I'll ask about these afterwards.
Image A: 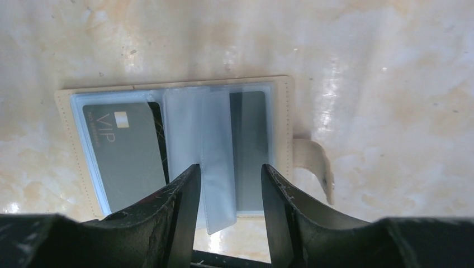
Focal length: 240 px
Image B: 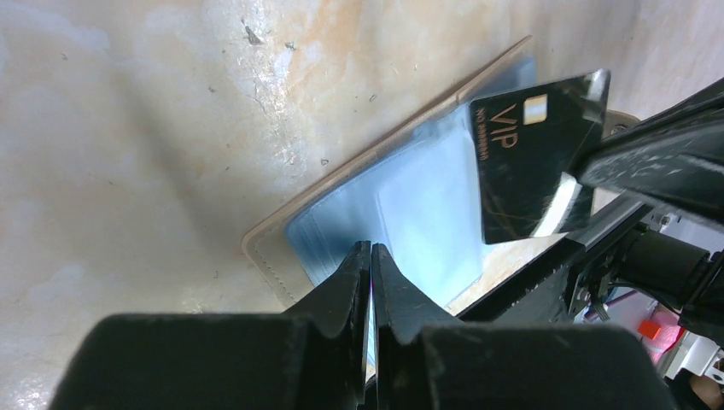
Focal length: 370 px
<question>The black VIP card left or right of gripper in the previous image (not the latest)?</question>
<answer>Left.</answer>
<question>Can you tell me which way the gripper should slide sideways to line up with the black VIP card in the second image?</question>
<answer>Right.</answer>
